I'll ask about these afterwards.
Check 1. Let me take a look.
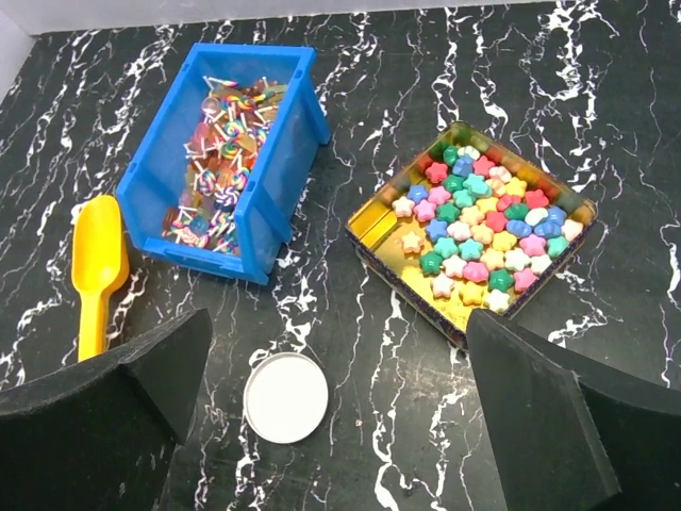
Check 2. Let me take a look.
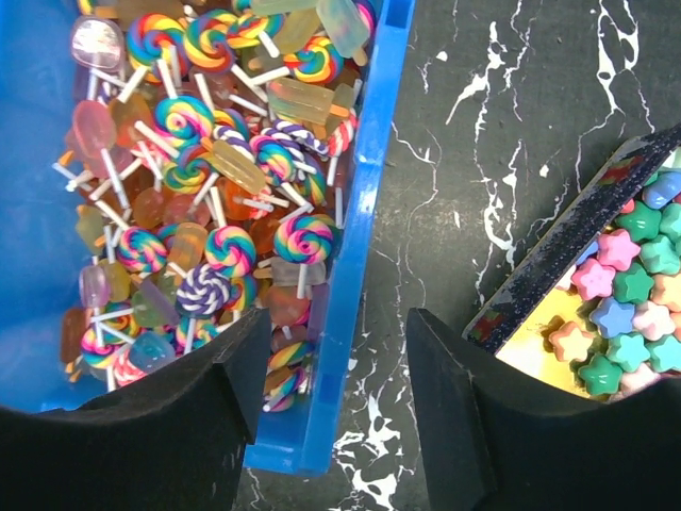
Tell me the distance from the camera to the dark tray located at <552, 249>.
24.8 cm
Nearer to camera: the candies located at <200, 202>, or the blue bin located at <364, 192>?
the blue bin
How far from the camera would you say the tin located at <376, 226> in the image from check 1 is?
49.2 cm
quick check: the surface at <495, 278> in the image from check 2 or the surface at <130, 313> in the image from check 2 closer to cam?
the surface at <130, 313> in the image from check 2
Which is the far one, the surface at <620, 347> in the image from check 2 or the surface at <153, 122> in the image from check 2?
the surface at <620, 347> in the image from check 2
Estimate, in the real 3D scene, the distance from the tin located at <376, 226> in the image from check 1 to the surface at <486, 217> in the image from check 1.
11.3 cm
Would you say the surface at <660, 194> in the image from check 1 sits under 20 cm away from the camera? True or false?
false
